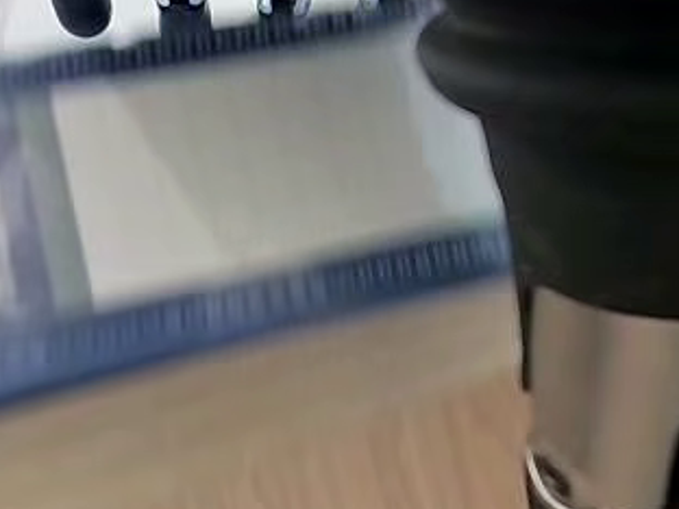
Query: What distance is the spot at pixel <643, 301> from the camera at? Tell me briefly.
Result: About 7.1 cm from the camera.
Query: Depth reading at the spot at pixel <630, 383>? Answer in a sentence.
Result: Its depth is about 7.7 cm.
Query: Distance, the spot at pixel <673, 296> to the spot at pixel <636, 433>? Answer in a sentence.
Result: That's roughly 1.7 cm.
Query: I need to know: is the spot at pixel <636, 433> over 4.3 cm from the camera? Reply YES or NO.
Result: YES.
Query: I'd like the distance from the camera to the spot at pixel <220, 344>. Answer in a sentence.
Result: The spot at pixel <220, 344> sits about 8.0 cm away.
